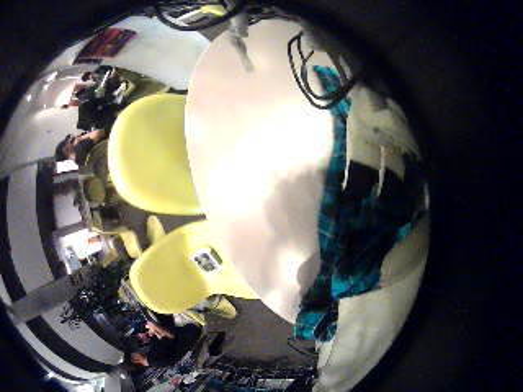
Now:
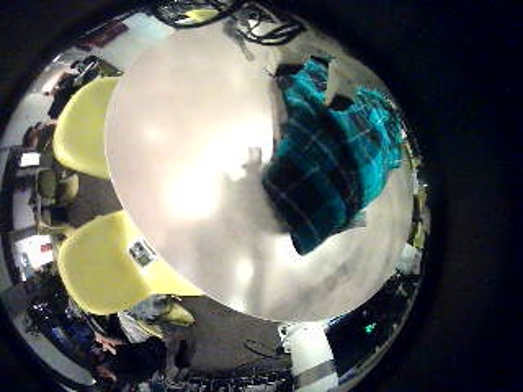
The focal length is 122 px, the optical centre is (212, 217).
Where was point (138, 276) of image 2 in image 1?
[201, 281]
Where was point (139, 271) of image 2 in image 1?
[203, 276]
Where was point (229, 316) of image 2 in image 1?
[270, 313]
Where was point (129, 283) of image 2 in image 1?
[194, 286]
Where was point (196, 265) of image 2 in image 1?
[287, 308]
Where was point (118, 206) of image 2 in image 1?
hidden
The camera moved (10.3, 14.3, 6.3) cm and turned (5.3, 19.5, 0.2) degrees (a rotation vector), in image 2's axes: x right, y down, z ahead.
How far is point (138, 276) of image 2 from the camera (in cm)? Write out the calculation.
Match in image 1: (201, 281)
Lens distortion: too large to triangulate
Depth by eye ≈ 57.1 cm
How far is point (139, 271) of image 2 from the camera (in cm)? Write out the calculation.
Match in image 1: (203, 276)
Lens distortion: too large to triangulate
Depth by eye ≈ 58.6 cm
